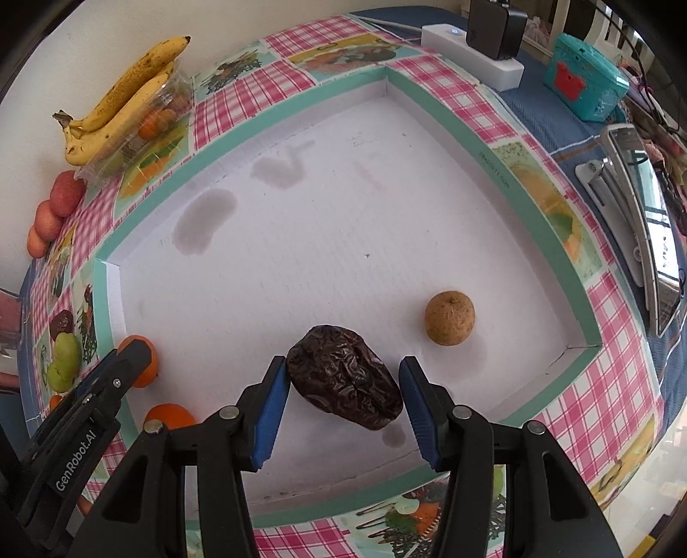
Q: Printed on a clear overhead transparency and flipped over, which side of the small brown round fruit near column 449, row 312 would the wrinkled dark brown fruit near column 332, row 368 show up on, left or right?
A: right
Q: If the robot clears objects from right to left in the image, which does it pick first, the wrinkled dark brown fruit near column 332, row 368 or the small brown round fruit near column 449, row 312?
A: the small brown round fruit
